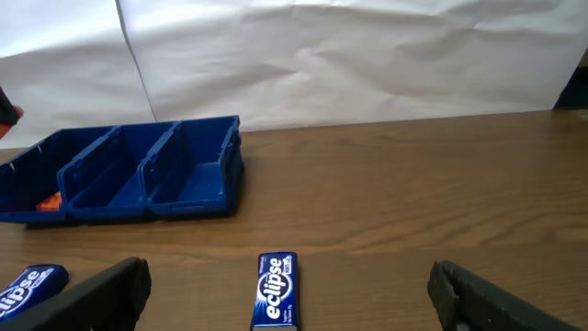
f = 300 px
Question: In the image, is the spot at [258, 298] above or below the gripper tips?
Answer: below

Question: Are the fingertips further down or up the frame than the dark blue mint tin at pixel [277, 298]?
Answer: up

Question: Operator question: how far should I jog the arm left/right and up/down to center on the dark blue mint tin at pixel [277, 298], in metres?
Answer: left: 0.016 m and down: 0.147 m

